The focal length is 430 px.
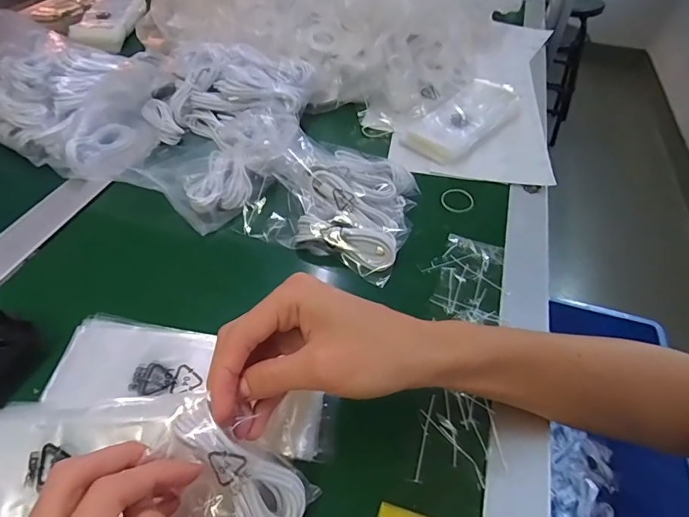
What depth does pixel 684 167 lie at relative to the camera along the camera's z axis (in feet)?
5.533

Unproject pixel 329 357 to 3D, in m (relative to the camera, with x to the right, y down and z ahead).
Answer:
(-0.008, 0.052, 0.227)

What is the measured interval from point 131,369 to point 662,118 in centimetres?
253.6

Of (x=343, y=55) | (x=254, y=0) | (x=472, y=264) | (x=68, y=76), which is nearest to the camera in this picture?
(x=472, y=264)

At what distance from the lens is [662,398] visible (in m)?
0.290

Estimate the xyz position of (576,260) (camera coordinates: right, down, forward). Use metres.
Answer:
(0.769, 0.006, 1.443)

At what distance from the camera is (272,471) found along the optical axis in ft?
0.801

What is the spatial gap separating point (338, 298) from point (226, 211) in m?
0.225

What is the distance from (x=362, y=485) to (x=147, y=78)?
0.543 meters

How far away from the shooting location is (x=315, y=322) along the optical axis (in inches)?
9.38

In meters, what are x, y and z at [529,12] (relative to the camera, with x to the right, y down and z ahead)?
(0.370, -0.493, 0.871)

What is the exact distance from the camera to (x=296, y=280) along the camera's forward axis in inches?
9.84

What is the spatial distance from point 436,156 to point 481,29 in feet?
1.114

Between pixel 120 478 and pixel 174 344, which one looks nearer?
pixel 120 478

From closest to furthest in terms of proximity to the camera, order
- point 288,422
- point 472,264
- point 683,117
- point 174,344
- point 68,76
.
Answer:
point 288,422 < point 174,344 < point 472,264 < point 68,76 < point 683,117

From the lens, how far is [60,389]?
0.932 feet

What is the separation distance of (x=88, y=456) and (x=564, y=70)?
2151mm

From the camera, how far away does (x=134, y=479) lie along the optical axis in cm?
19.7

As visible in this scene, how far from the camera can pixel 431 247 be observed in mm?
413

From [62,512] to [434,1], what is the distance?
62.6 centimetres

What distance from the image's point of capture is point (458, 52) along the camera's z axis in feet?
2.025

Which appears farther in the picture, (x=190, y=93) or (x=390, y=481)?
(x=190, y=93)

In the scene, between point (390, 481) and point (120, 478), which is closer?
point (120, 478)
